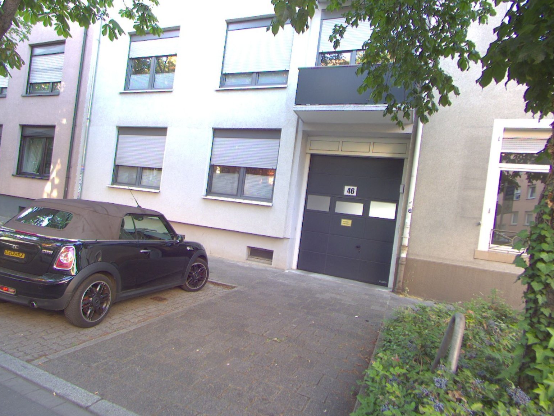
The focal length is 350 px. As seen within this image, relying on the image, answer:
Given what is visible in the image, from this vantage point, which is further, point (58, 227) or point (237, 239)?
point (237, 239)

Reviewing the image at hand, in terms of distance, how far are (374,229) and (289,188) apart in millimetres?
2347

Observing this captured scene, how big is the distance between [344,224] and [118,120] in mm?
7851

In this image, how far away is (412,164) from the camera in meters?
8.23

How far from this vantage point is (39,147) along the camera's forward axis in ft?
44.6

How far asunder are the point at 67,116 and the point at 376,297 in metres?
11.7

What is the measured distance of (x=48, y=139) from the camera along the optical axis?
42.0ft

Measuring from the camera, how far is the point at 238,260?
31.6 feet

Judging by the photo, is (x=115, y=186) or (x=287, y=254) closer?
(x=287, y=254)

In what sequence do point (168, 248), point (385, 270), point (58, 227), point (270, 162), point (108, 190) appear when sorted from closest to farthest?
point (58, 227) → point (168, 248) → point (385, 270) → point (270, 162) → point (108, 190)

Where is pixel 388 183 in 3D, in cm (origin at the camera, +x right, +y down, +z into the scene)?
(273, -58, 900)

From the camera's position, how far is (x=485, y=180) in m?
7.68

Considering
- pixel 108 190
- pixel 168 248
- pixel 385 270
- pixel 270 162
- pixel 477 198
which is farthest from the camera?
pixel 108 190

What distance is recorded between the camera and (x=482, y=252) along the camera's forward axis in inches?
300

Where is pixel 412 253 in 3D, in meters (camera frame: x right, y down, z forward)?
(2.99, 0.98, 8.08)

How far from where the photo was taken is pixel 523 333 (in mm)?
4879

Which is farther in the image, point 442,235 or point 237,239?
point 237,239

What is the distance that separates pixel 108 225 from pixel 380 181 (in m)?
6.69

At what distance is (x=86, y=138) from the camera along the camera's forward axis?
11.7m

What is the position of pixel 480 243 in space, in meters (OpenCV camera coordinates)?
(4.20, 0.71, 7.63)

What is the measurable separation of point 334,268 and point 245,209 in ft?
9.09

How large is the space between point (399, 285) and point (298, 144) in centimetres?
404

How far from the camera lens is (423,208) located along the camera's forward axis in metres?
8.09
